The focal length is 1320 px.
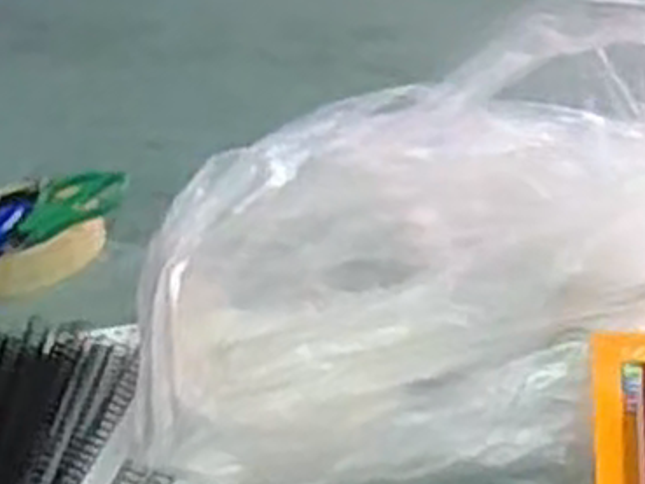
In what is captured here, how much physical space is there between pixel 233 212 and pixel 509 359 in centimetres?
16.3

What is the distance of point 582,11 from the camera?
2.194 ft

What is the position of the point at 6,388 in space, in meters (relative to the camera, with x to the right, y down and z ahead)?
(-0.160, 0.075, 0.692)

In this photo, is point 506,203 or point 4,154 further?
point 4,154

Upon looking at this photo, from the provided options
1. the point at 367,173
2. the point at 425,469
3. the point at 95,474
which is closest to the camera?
the point at 425,469

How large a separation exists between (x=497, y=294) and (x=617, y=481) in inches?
4.60

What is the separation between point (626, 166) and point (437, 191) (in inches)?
4.24

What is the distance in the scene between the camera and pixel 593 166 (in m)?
0.73

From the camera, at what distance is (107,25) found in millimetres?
1269

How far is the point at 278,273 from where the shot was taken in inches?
28.76

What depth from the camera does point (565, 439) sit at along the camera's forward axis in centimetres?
58.9

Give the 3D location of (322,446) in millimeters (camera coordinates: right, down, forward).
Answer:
(0, 92, 596)

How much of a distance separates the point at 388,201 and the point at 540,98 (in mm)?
103

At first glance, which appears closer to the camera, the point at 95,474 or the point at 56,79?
the point at 95,474

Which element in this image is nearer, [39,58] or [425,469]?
[425,469]

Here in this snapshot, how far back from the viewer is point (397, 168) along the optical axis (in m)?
0.74

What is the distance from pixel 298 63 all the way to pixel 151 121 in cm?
14.9

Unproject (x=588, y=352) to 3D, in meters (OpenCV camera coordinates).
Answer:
(0.120, 0.050, 0.591)

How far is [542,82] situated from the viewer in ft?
2.35

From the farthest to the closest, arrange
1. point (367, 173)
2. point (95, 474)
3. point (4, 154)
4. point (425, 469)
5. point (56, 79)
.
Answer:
point (56, 79), point (4, 154), point (367, 173), point (95, 474), point (425, 469)

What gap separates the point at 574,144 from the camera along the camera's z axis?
0.73 metres

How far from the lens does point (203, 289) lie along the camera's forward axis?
703 mm

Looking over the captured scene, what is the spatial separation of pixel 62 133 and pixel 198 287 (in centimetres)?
39.7
